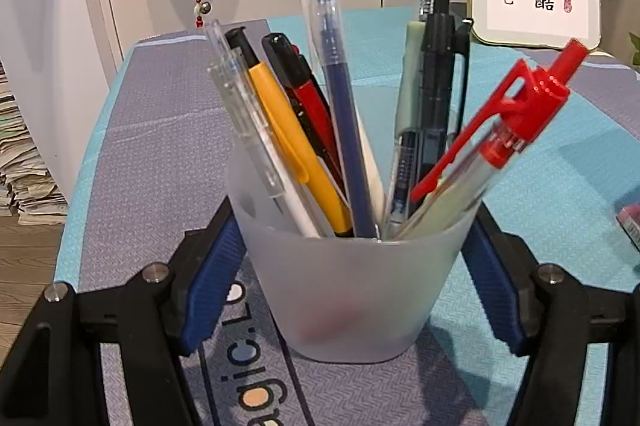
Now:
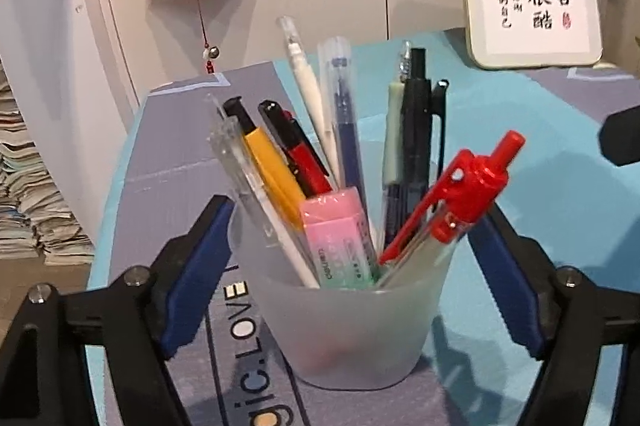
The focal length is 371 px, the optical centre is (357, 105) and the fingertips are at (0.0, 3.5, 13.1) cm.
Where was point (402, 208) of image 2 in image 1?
[417, 157]
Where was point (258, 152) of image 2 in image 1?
[261, 89]
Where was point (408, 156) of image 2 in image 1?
[428, 98]
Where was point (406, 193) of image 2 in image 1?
[423, 141]
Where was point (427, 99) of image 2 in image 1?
[450, 36]
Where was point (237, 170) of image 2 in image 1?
[239, 107]
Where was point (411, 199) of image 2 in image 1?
[428, 146]
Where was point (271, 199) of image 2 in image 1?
[275, 143]
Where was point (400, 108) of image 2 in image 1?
[420, 45]
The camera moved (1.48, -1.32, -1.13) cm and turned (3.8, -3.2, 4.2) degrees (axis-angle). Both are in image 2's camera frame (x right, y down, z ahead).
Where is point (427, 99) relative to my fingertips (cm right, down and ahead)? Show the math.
Match in image 1: (450, 36)
Lens distortion: small
With the camera's turn undone = (450, 36) rotated by (-3.8, 3.2, -4.2) degrees = (467, 53)
Disparity in y = 53 − 99 = -46 px
Pixels from centre = 53 − 105 = -52 px
Depth = (focal length × move down − pixels from centre × move ahead) ÷ disparity = (371 × (-1.32) − (-52) × (-1.13)) ÷ (-46) = (-489.72 − 58.76) ÷ (-46) = -548.48 ÷ (-46) = 11.9 cm
Right of the camera = (x − centre x) × depth ÷ focal length = (427 − 357) × 11.9 ÷ 371 = 2.2 cm
Down from the camera = (y − centre y) × depth ÷ focal length = (99 − 105) × 11.9 ÷ 371 = -0.2 cm
Offset = (right, down, depth) − fingertips = (2.2, -0.2, 11.9) − (0.0, 3.5, 13.1) = (2.2, -3.7, -1.2) cm
Between the fingers? no
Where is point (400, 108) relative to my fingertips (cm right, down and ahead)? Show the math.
Match in image 1: (420, 45)
Lens distortion: small
With the camera's turn undone = (420, 45) rotated by (-3.8, 3.2, -4.2) degrees = (437, 64)
Disparity in y = 64 − 108 = -44 px
Pixels from centre = 64 − 105 = -41 px
Depth = (focal length × move down − pixels from centre × move ahead) ÷ disparity = (371 × (-1.32) − (-41) × (-1.13)) ÷ (-44) = (-489.72 − 46.33) ÷ (-44) = -536.05 ÷ (-44) = 12.2 cm
Right of the camera = (x − centre x) × depth ÷ focal length = (400 − 357) × 12.2 ÷ 371 = 1.4 cm
Down from the camera = (y − centre y) × depth ÷ focal length = (108 − 105) × 12.2 ÷ 371 = 0.1 cm
Offset = (right, down, depth) − fingertips = (1.4, 0.1, 12.2) − (0.0, 3.5, 13.1) = (1.4, -3.4, -0.9) cm
Between the fingers? no
